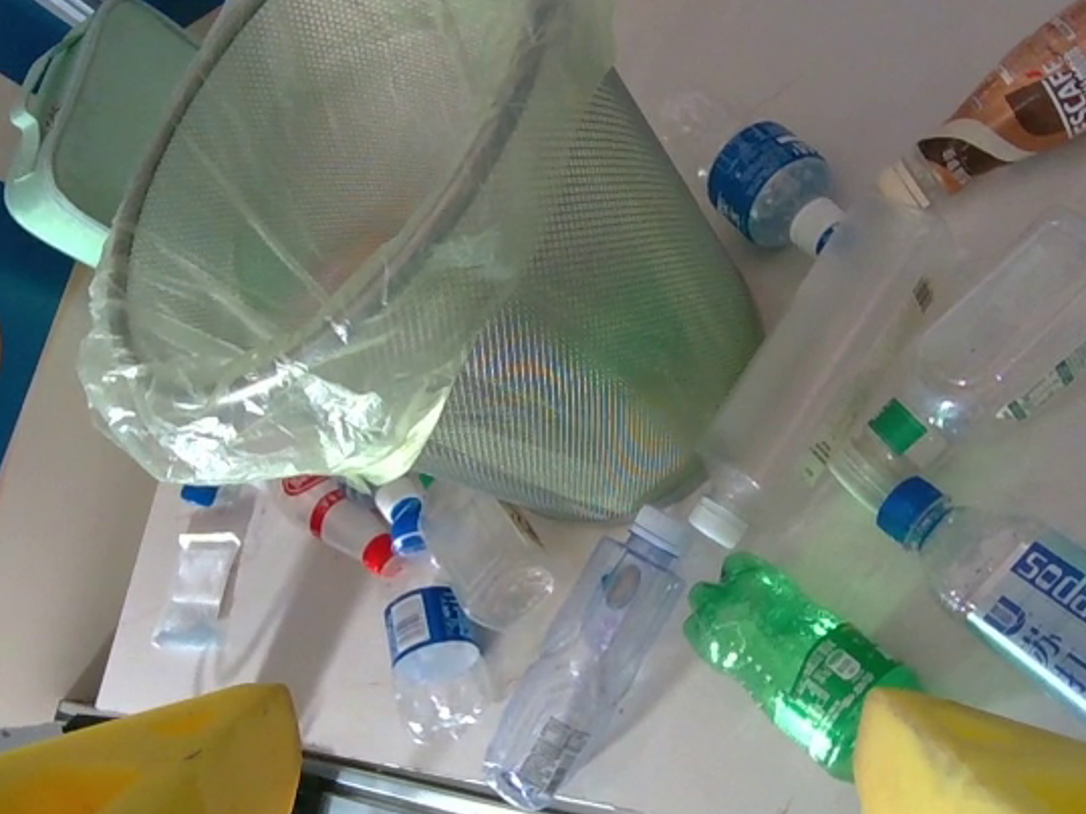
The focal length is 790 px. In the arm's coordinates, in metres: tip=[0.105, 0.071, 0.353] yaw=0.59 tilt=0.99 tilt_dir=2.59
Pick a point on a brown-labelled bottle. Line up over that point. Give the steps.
Brown-labelled bottle: pixel (1074, 69)
Spot straight below the gripper: (971, 764)
Error right in the picture ≈ 0.109 m
Error up in the picture ≈ 0.321 m
Picture right, in the arm's axes = (cos(yaw), sin(yaw)) = (cos(0.59), sin(0.59)) = (0.831, 0.556)
Picture up, in the arm's axes = (-sin(yaw), cos(yaw)) = (-0.556, 0.831)
Move = error right × picture right + error up × picture up = 0.109 × (0.831, 0.556) + 0.321 × (-0.556, 0.831) = (-0.088, 0.327) m
New position = tip + move = (0.105, 0.071) + (-0.088, 0.327) = (0.017, 0.398) m
Length of the move = √((-0.088)² + 0.327²) = 0.339 m
Lined up before moving (within 0.02 m)? 0.339 ≥ 0.02, so no
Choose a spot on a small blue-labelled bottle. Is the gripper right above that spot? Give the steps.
Small blue-labelled bottle: pixel (762, 178)
Spot straight below the gripper: (971, 764)
Error right in the picture ≈ -0.051 m
Error up in the picture ≈ 0.322 m
Picture right, in the arm's axes = (cos(yaw), sin(yaw)) = (cos(0.59), sin(0.59)) = (0.831, 0.556)
Picture up, in the arm's axes = (-sin(yaw), cos(yaw)) = (-0.556, 0.831)
Move = error right × picture right + error up × picture up = -0.051 × (0.831, 0.556) + 0.322 × (-0.556, 0.831) = (-0.221, 0.239) m
New position = tip + move = (0.105, 0.071) + (-0.221, 0.239) = (-0.116, 0.310) m
Length of the move = √((-0.221)² + 0.239²) = 0.326 m
Lined up (within 0.02 m)? 0.326 ≥ 0.02, so no
